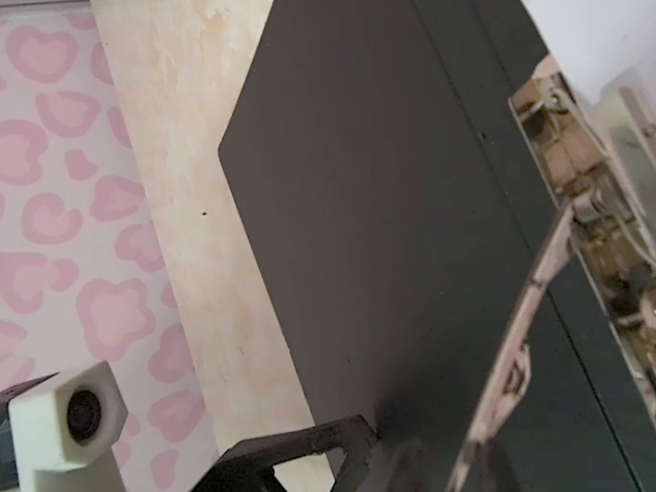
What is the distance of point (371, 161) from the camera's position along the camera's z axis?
0.212m

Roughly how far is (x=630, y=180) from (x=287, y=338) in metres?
0.268

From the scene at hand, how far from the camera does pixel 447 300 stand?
0.627ft

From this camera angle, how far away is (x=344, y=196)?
0.240 meters

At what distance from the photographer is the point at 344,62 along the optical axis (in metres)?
0.209

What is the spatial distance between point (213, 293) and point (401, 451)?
11.22 inches

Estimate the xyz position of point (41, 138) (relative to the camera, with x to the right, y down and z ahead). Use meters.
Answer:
(-0.326, -0.125, 0.746)

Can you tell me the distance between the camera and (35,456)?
0.251 m

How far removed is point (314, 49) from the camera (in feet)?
0.747

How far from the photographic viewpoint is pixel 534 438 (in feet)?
0.549

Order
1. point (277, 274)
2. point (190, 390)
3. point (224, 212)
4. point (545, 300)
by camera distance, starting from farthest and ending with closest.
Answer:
point (190, 390) > point (224, 212) > point (277, 274) > point (545, 300)

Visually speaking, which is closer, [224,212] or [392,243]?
[392,243]

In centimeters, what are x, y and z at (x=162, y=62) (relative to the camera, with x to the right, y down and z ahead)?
(-12.5, -13.6, 46.5)

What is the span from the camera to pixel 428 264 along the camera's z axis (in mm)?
196

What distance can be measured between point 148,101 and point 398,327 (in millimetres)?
395

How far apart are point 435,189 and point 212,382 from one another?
469mm

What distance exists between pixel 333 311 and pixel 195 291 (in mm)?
312

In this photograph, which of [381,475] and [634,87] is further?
[381,475]

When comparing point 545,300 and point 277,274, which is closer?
point 545,300

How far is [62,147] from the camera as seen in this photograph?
0.752 m

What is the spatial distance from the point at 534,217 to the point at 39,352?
2.279ft

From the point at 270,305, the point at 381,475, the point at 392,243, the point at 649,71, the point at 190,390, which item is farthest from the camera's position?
the point at 190,390

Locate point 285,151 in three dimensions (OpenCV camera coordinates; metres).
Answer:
(-0.019, -0.044, 0.285)
